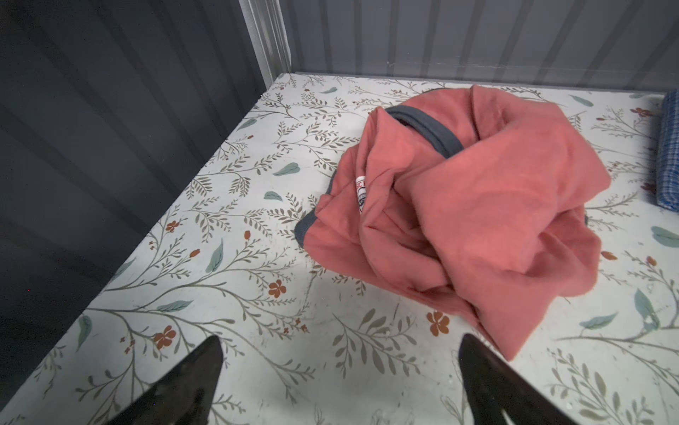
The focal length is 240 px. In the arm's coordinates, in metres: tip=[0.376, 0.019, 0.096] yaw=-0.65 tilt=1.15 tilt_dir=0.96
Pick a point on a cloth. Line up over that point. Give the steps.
Cloth: pixel (470, 235)
Spot straight below the gripper: (349, 377)
Offset right in the picture: about 0.073 m
Offset up in the picture: about 0.053 m
Picture right, in the arm's axes = (cos(yaw), sin(yaw)) = (cos(-0.65), sin(-0.65)) = (0.796, -0.605)
Picture up, in the arm's axes = (-sin(yaw), cos(yaw)) = (0.605, 0.796)
Move = offset right * picture right + offset up * picture up = 0.073 * (0.796, -0.605) + 0.053 * (0.605, 0.796) = (0.090, -0.002) m
Target = tip + move = (0.376, 0.019) + (0.090, -0.002) = (0.466, 0.017) m
Length of the move = sqrt(0.090^2 + (-0.002)^2) = 0.090 m
Lined up before moving (within 0.02 m)? 0.090 >= 0.02, so no
